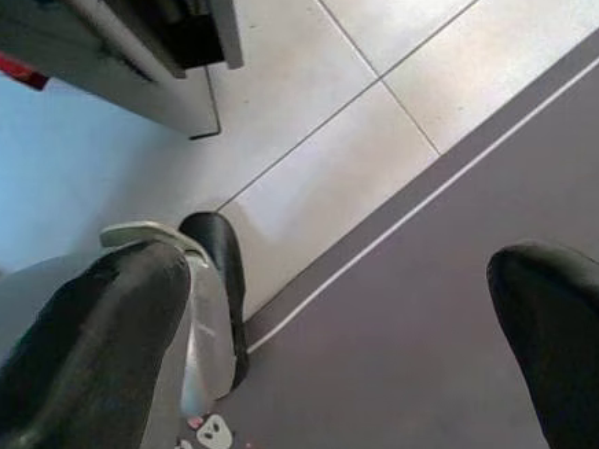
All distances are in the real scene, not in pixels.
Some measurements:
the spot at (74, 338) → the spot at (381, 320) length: 57.7 cm
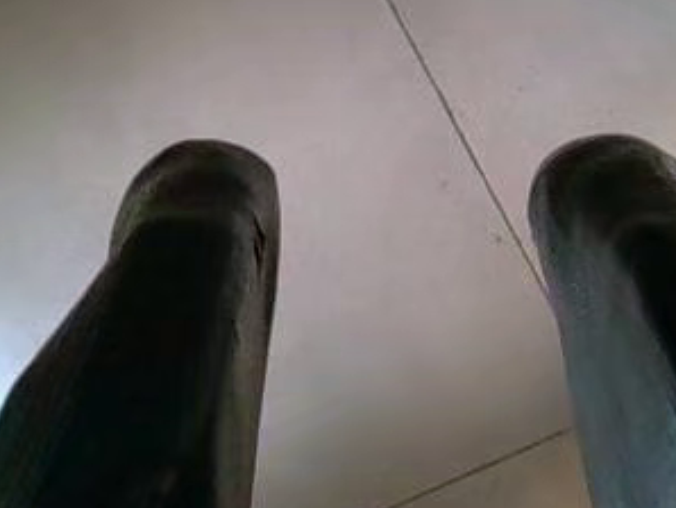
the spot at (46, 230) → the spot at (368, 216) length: 24.8 cm
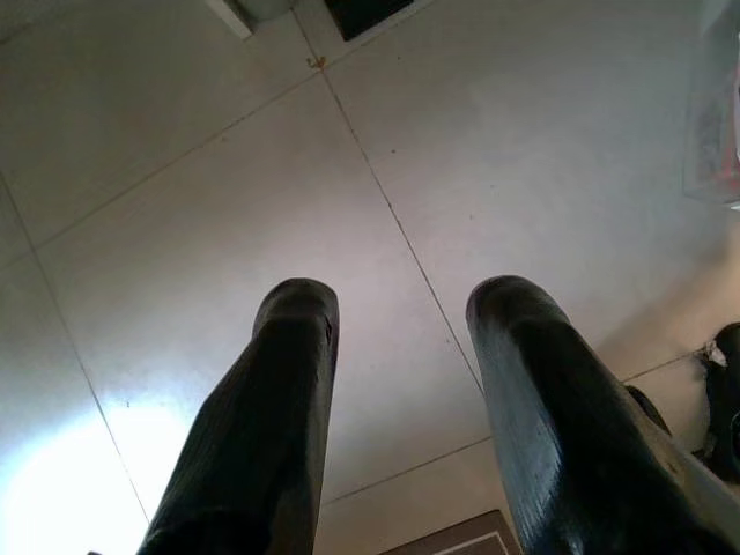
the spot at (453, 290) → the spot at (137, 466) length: 56.4 cm
